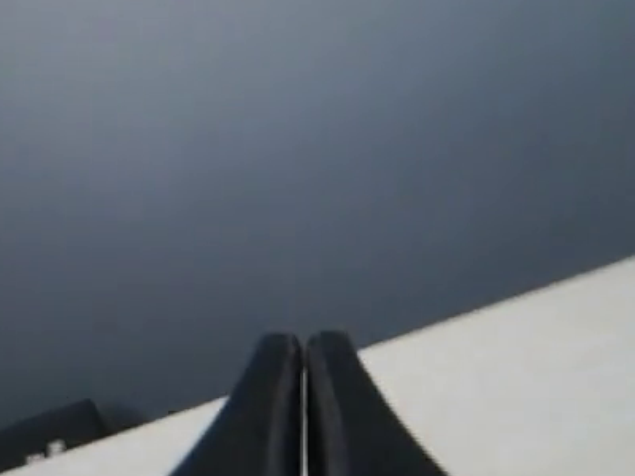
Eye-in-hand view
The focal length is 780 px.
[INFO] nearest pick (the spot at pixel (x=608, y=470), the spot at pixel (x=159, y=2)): The spot at pixel (x=608, y=470)
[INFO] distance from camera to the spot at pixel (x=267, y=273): 85 cm
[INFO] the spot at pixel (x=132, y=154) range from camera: 74 cm
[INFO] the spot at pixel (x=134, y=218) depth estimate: 78 cm
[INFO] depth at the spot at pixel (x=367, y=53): 75 cm
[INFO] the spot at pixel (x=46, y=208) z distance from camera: 75 cm
